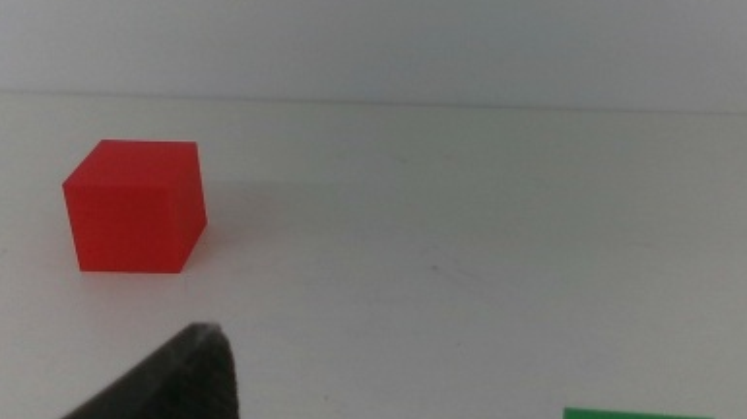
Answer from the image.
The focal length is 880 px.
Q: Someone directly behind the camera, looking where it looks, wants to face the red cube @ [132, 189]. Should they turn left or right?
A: left
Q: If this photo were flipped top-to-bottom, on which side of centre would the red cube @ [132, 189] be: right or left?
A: left
